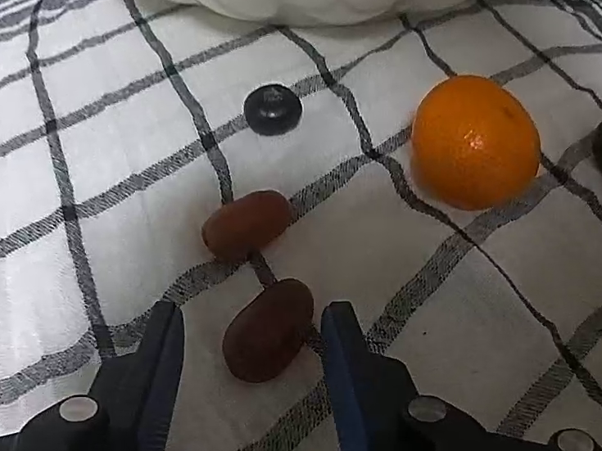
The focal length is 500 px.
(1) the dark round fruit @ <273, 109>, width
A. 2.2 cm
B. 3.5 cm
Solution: A. 2.2 cm
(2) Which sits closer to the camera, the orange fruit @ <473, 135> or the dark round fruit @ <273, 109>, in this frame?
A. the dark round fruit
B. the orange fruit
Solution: B. the orange fruit
